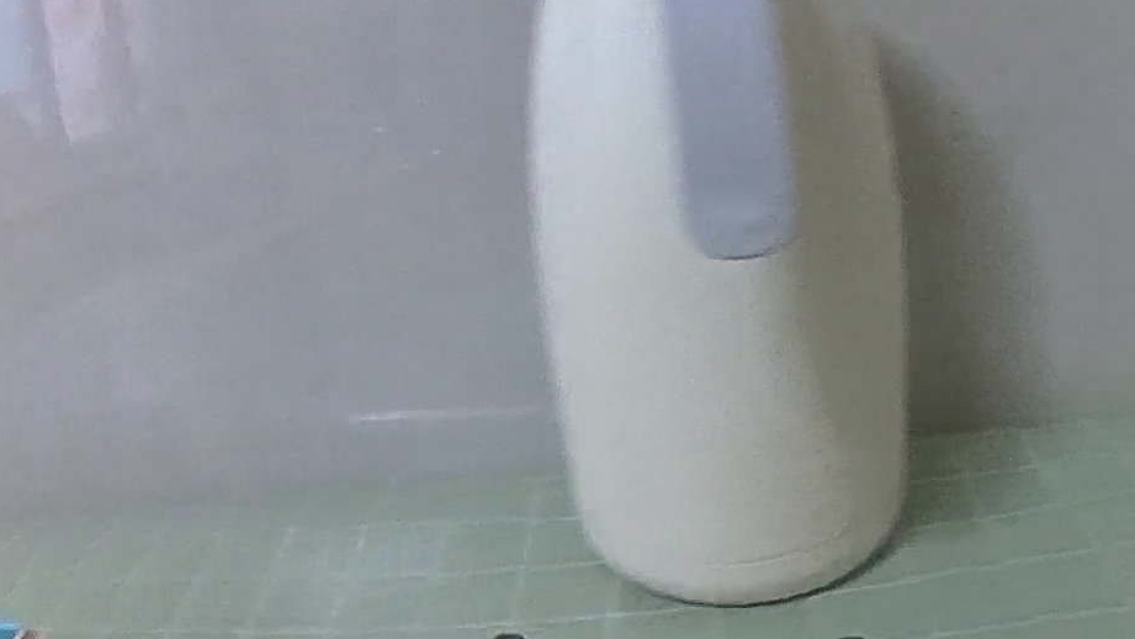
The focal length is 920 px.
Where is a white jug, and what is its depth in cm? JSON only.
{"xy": [714, 156], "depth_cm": 21.1}
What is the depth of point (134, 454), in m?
0.46
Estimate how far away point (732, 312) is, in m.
0.27
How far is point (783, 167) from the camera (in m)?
0.21
